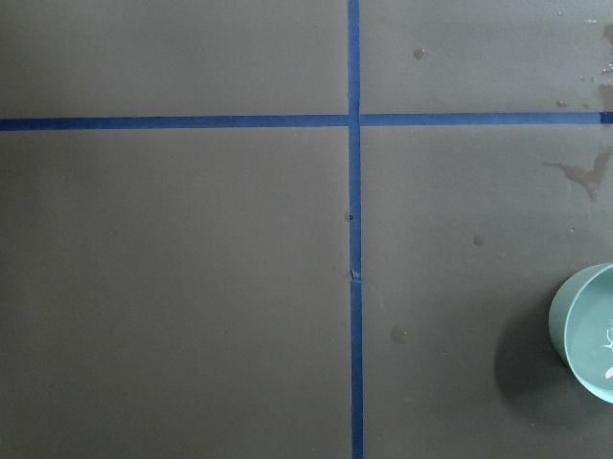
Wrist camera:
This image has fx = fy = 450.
What's the z-distance of point (494, 257) from the camera? Use centimeters. Return JSON.
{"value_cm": 38.5}
Camera-to-point (149, 82) range? Use centimeters. Return JSON.
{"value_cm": 37.1}
How far does point (474, 365) sit from point (494, 257)? Use centimeters. Return JSON.
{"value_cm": 9.6}
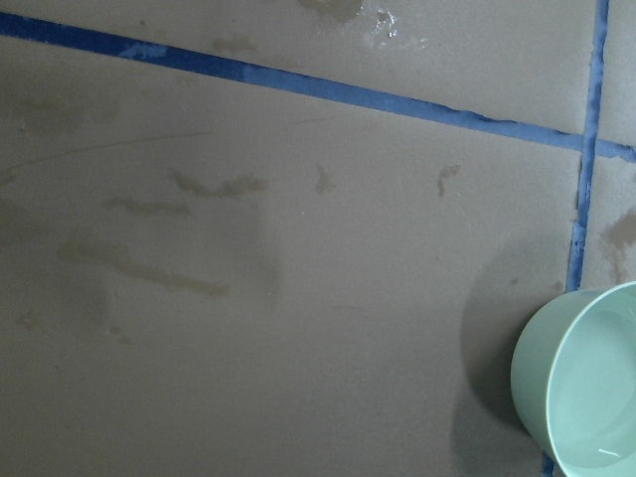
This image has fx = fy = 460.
What's the z-distance of point (455, 200) from the camera? Use centimeters. Return JSON.
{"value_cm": 26.1}
Camera-to-point (62, 256) range? Use centimeters. Return JSON.
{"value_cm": 21.4}
How far does point (51, 283) sit from point (66, 49)? Use centimeters. Return JSON.
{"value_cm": 10.8}
